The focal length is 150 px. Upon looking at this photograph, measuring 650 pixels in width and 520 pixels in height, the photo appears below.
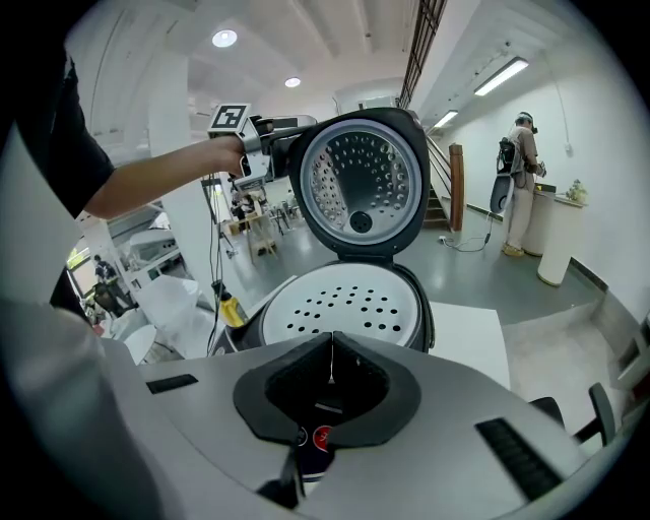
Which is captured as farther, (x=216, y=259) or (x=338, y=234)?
(x=216, y=259)

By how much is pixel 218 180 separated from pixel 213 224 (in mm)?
6184

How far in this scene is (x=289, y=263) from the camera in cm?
225.7

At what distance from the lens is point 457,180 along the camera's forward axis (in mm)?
1665

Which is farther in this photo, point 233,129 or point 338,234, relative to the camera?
point 338,234

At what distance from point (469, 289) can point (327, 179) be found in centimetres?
147.4

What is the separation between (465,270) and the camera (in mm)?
1249

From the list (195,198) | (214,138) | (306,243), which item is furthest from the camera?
(306,243)

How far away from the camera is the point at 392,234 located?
28.5 cm

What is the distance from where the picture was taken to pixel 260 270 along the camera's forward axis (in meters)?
2.272

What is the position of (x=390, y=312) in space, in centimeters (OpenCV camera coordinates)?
(9.3, 8.7, 23.4)

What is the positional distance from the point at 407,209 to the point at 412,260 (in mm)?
1565

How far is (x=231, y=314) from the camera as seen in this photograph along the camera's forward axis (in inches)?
14.30

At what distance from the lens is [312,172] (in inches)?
11.14

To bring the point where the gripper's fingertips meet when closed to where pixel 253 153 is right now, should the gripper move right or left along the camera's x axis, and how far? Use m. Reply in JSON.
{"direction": "left", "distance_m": 0.123}

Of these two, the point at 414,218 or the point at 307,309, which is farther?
the point at 307,309

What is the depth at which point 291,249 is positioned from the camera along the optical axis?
2756mm

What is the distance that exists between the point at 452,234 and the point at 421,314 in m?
2.477

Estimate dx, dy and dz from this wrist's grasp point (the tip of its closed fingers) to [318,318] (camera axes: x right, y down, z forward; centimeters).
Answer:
(-1.8, 4.9, 14.7)

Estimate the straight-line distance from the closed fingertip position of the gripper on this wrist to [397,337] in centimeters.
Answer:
13.8

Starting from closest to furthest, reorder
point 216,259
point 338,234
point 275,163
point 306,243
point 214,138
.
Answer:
point 214,138
point 275,163
point 338,234
point 216,259
point 306,243

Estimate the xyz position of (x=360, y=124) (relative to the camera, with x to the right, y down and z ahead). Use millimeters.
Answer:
(43, -214, 195)

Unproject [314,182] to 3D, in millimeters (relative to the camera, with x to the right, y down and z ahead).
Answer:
(-39, -158, 296)

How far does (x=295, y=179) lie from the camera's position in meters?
0.293

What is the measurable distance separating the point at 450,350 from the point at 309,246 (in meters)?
2.553

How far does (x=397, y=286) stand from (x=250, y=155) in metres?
0.326

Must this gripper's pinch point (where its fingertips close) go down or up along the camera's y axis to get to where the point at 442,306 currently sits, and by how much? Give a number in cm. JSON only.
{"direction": "down", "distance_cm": 8.6}
